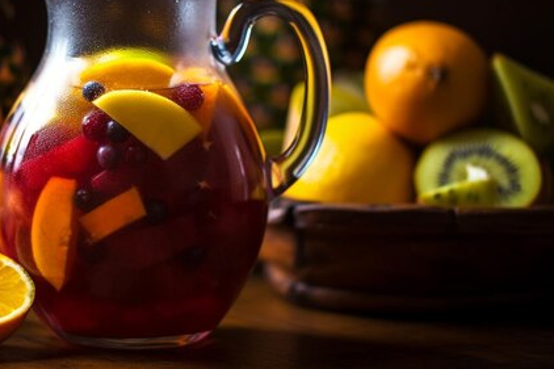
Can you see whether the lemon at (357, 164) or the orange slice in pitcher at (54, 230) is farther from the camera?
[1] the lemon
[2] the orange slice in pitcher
1
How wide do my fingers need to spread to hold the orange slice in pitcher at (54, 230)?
2.3 cm.
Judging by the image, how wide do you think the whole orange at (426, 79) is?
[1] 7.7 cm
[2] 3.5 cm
1
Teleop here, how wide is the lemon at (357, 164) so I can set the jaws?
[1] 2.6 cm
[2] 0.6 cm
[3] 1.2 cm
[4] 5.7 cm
4
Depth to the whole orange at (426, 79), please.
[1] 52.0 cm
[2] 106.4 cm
2
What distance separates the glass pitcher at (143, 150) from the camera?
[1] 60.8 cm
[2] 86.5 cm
2
